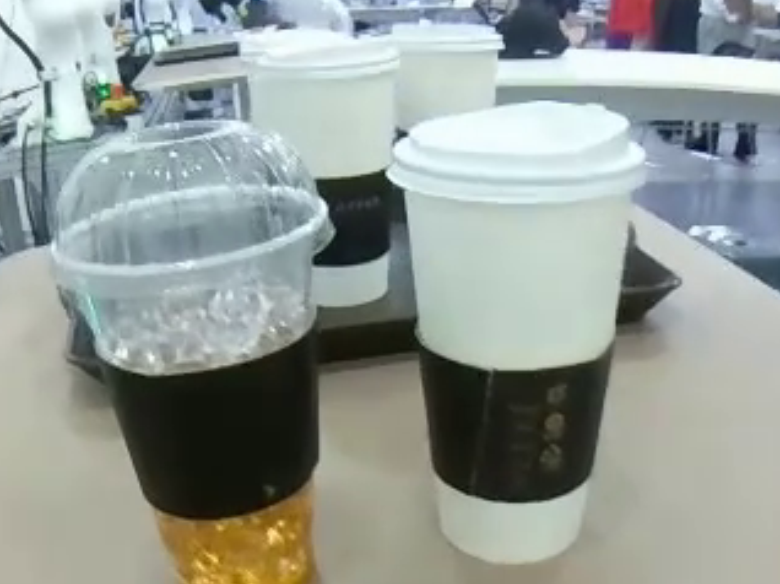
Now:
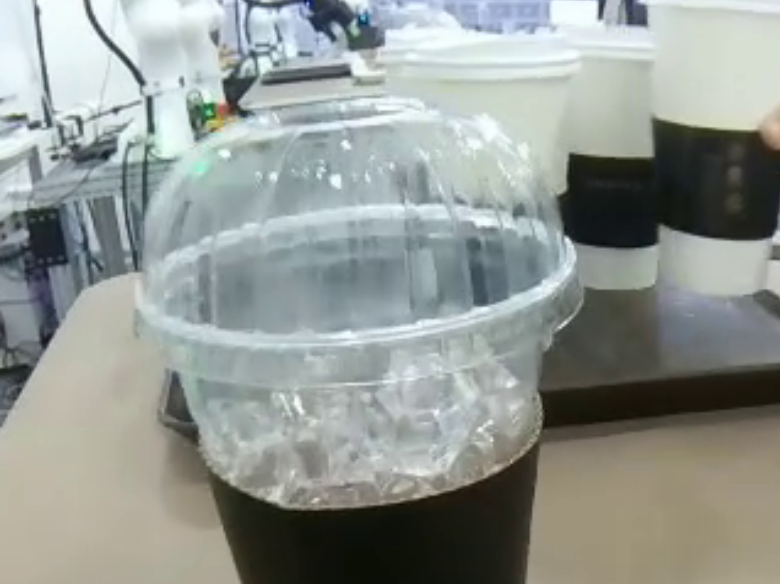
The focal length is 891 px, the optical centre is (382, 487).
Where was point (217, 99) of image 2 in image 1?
[111, 79]
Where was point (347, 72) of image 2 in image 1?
[235, 50]
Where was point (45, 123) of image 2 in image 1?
out of view
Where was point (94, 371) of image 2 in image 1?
[11, 330]
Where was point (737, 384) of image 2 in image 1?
hidden
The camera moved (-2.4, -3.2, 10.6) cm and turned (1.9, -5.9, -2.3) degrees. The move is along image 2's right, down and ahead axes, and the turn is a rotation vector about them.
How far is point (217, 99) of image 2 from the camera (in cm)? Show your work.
Same point in image 1: (111, 79)
Lens distortion: too large to triangulate
Depth by eye ~ 234.1 cm
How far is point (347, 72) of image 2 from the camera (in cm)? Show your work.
Same point in image 1: (235, 50)
Lens distortion: too large to triangulate
Depth by eye ~ 228.0 cm
